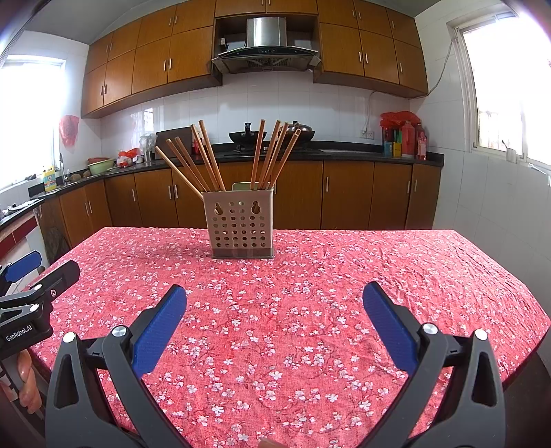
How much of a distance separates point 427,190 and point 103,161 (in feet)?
10.302

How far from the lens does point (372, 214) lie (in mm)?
1589

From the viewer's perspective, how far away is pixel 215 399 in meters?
0.155

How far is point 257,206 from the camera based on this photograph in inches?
15.12

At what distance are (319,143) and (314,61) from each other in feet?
2.592

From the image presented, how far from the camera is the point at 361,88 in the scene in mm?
1688

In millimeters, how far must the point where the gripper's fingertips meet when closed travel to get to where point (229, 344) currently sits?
158

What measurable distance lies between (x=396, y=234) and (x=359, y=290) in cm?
29.2

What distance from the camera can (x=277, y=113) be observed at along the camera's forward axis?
5.916 feet

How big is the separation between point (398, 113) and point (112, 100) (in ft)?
9.280

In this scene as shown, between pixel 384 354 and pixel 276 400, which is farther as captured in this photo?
pixel 384 354

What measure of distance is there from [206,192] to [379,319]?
0.343 meters

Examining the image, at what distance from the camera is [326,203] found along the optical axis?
1555 millimetres

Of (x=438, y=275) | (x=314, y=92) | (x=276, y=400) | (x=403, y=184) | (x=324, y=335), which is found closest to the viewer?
(x=276, y=400)

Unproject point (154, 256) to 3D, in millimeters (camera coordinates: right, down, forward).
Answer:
(-272, 73, 421)

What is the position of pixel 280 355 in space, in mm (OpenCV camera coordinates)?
(7, 152, 213)

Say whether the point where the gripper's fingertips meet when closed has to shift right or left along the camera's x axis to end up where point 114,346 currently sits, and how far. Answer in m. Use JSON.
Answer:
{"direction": "left", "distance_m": 0.061}

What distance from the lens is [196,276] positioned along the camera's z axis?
361mm

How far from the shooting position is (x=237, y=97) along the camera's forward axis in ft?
5.696

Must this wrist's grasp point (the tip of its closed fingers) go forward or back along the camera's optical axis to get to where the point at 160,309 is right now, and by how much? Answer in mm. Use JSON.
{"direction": "back", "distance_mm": 46}

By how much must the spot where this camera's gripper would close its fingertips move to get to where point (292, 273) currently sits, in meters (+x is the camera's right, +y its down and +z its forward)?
(0.030, 0.052, 0.244)

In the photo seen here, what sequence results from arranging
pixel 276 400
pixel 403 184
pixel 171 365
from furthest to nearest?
pixel 403 184 → pixel 171 365 → pixel 276 400

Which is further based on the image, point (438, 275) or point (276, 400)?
point (438, 275)

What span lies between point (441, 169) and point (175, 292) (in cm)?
211.2

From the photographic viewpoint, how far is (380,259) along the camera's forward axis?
1.336 ft

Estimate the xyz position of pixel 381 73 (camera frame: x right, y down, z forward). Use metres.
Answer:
(0.914, -1.299, 1.325)
